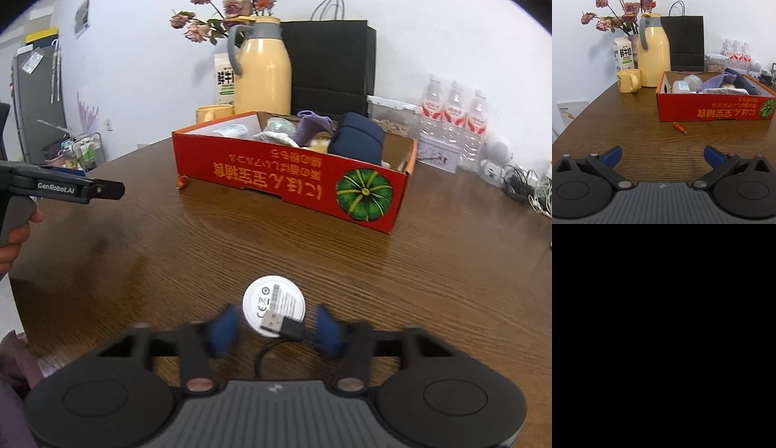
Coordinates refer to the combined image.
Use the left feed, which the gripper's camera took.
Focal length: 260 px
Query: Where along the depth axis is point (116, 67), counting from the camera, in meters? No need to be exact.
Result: Roughly 1.01m.
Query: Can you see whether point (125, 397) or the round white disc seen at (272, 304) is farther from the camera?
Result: The round white disc seen at (272, 304) is farther.
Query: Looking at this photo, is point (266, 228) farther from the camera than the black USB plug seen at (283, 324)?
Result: Yes.
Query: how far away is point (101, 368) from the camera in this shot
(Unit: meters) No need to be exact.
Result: Approximately 0.05m.
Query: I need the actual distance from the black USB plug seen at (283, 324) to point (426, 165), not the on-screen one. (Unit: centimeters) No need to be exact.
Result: Straight line: 53cm.
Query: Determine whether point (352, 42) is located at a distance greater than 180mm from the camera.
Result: Yes.
